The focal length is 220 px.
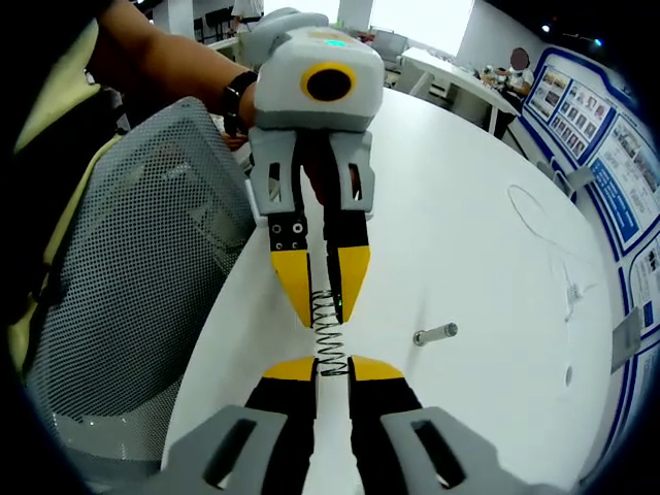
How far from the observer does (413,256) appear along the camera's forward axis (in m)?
0.24

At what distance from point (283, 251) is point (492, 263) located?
291mm

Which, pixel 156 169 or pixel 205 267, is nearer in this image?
pixel 156 169

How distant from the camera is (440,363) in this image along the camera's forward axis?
18.9cm

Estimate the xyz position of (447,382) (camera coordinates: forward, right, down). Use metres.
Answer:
(0.179, 0.119, 0.133)

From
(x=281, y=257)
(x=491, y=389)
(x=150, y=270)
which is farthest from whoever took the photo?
(x=491, y=389)

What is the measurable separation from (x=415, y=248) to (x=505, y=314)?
165 mm

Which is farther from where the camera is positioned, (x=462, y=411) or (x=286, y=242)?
(x=462, y=411)

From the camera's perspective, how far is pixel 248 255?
22.3cm

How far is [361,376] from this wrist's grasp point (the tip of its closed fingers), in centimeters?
4.4

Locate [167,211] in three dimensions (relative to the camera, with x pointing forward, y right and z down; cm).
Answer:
(15.6, -15.5, -4.1)

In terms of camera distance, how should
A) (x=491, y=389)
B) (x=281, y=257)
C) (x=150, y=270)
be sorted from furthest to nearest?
1. (x=491, y=389)
2. (x=150, y=270)
3. (x=281, y=257)

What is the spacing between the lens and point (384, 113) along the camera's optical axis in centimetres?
41.1

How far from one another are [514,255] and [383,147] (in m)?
0.29

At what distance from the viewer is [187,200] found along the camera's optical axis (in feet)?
0.56

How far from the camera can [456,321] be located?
212mm

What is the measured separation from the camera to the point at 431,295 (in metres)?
0.22

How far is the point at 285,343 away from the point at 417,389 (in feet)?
0.45

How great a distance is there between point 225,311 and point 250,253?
6.9 cm

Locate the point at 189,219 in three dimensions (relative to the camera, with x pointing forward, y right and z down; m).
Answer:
(0.180, -0.144, -0.037)

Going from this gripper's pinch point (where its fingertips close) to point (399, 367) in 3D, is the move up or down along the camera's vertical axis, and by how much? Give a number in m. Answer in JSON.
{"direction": "down", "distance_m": 0.047}

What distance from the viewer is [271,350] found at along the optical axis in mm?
182

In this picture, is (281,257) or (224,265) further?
(224,265)

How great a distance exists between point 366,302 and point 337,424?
0.12 meters

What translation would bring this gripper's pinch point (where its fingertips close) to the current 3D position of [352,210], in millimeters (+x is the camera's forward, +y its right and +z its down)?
(5, 7, -89)

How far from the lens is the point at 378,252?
0.24 meters

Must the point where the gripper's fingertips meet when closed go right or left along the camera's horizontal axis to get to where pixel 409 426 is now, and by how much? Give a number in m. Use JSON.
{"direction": "right", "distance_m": 0.018}
